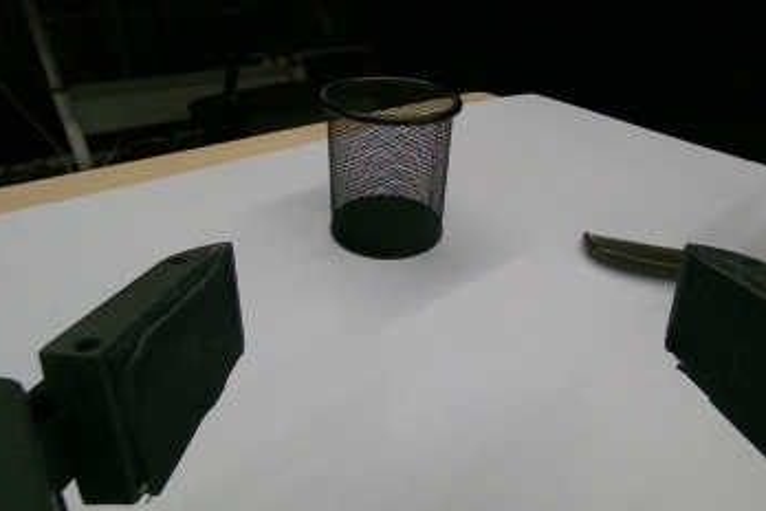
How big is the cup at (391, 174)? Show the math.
Physical size ≈ 12.9 cm
Endpoints: (391, 78), (391, 258)
Size in pixels = 258 − 78 = 180 px
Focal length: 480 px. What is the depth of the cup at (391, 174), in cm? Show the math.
Depth = focal length × physical size ÷ size in pixels = 480 × 12.9 ÷ 180 = 34.4 cm
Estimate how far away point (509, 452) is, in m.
0.213
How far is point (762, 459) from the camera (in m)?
0.218
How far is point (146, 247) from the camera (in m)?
0.321
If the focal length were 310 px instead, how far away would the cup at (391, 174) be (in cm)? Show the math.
Depth = focal length × physical size ÷ size in pixels = 310 × 12.9 ÷ 180 = 22.2 cm
